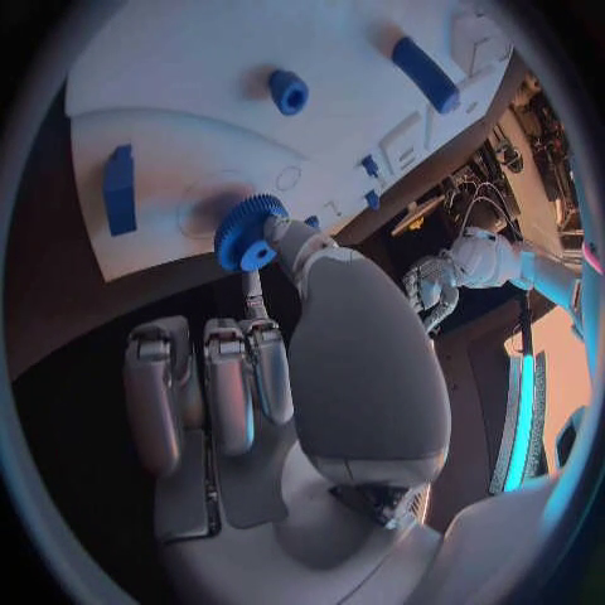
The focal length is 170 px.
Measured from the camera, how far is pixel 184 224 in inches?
4.19

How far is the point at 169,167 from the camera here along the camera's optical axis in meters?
0.062

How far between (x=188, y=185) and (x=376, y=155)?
0.633 ft

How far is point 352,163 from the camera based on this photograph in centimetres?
15.3

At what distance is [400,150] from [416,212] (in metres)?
1.556

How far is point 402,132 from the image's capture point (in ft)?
0.408

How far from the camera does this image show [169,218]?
0.299ft

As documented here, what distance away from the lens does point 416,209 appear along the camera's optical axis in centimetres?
125.0

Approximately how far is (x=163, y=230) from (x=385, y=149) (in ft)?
0.728

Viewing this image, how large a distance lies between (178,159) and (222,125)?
0.088 ft

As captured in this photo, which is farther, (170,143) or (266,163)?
(266,163)

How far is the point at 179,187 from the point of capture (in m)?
0.077

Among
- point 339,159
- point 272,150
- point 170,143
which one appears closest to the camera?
point 170,143

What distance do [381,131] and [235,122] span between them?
140mm

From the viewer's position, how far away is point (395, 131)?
0.410 ft

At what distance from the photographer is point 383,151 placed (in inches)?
6.04

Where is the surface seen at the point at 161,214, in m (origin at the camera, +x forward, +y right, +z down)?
(0.084, -0.088, -0.046)

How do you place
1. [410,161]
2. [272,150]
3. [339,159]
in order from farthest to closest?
[410,161] > [339,159] > [272,150]

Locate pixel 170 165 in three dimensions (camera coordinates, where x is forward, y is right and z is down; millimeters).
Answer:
(62, -66, -57)

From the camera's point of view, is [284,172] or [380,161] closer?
[284,172]

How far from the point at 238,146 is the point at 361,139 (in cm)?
11.1

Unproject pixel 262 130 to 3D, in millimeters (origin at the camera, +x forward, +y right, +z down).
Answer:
(76, -20, -77)
